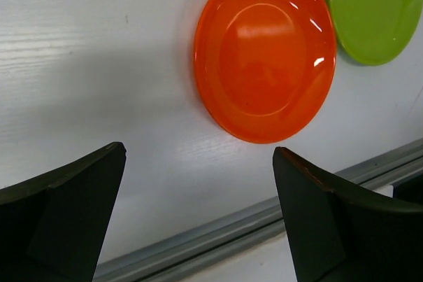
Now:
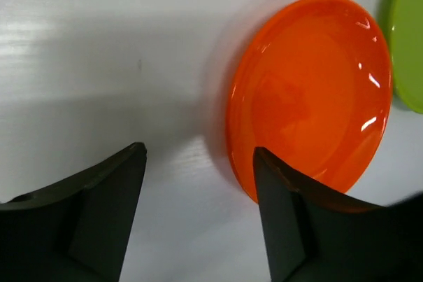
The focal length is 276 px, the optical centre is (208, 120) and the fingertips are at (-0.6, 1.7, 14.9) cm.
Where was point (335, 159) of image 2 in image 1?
[294, 92]
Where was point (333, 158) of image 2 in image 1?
[292, 92]
